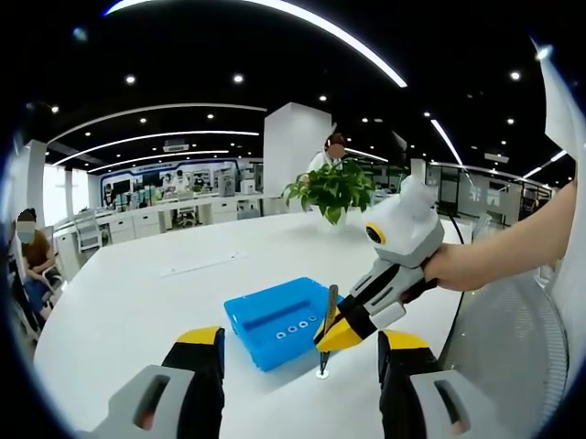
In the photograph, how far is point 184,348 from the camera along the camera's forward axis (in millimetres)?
69

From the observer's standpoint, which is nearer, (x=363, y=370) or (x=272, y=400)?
(x=272, y=400)

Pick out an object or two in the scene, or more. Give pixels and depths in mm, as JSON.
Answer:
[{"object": "tweezers", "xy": [327, 319], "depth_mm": 191}]

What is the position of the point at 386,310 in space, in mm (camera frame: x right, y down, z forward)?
(75, 66, 154)

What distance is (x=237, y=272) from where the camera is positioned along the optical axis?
19.32 inches

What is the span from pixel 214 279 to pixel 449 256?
0.48m

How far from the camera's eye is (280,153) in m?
3.23

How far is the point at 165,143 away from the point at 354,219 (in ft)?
18.50

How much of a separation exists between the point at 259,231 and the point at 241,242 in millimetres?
163

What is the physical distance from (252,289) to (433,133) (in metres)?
5.07

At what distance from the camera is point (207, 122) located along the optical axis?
3.72 m

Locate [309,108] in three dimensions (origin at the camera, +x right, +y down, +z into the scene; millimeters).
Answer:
(114, -2395, 2999)

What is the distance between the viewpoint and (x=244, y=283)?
17.10 inches

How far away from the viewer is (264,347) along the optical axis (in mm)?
193

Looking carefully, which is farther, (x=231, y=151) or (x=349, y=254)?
(x=231, y=151)

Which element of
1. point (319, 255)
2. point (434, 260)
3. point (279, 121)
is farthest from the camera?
point (279, 121)

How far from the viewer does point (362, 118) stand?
3.56 metres

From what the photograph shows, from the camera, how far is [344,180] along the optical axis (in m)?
0.73
